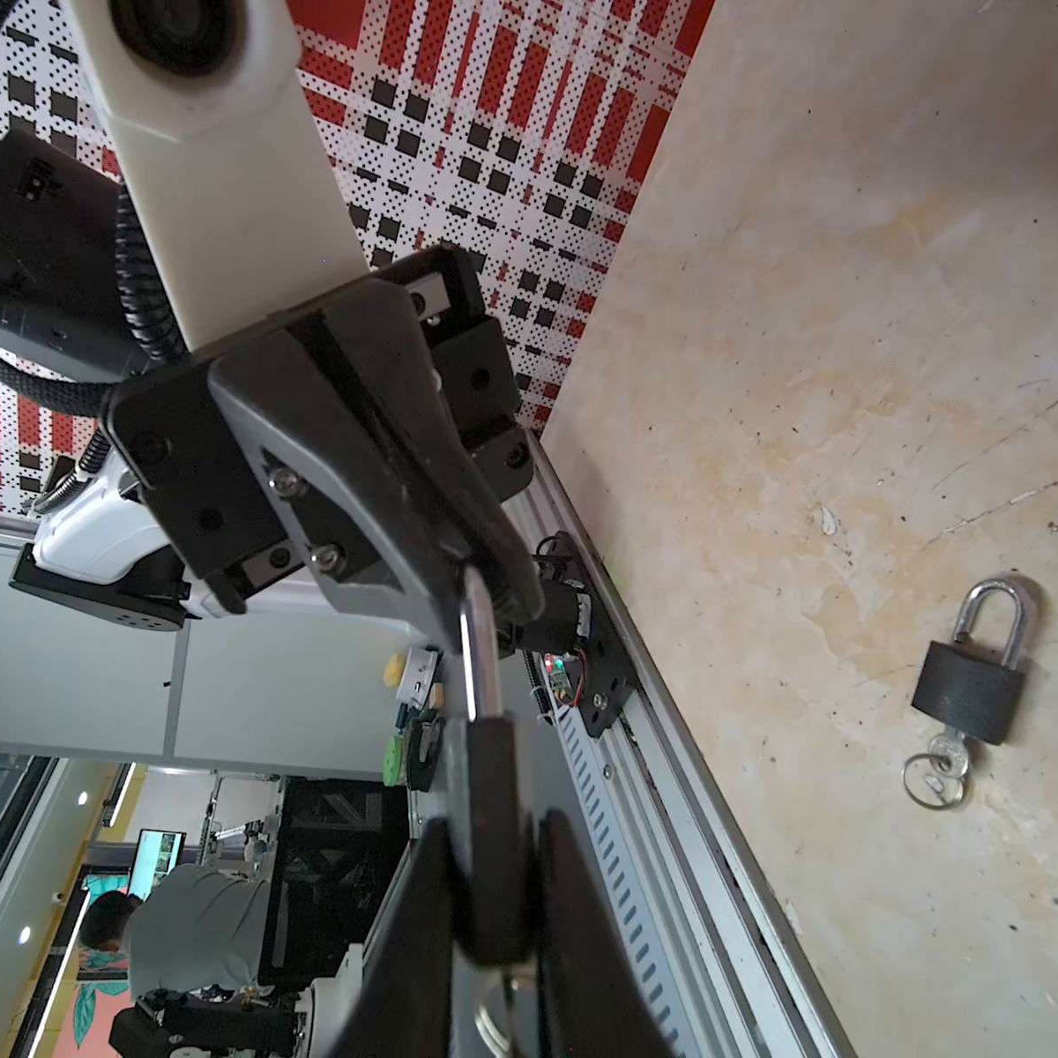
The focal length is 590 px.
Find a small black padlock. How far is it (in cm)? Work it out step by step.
Position in the image: (964, 689)
Edge pixels: (955, 729), (1005, 578)
Apparent size = sqrt((1005 - 955)**2 + (729 - 578)**2) = 159 px
Physical size ~ 6.0 cm
Depth = focal length * physical size / apparent size = 590 * 6.0 / 159 = 22.3 cm
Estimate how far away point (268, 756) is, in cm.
104.1
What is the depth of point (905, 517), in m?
0.282
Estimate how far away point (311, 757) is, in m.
1.057
